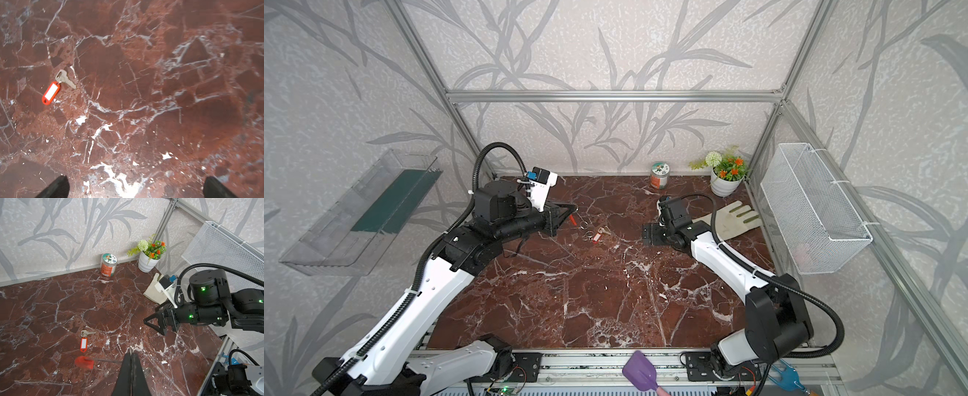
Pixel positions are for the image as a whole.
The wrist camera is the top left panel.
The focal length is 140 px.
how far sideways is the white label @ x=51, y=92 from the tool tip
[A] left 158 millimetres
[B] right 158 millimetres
A
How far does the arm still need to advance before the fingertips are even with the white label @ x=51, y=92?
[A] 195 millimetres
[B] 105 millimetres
A
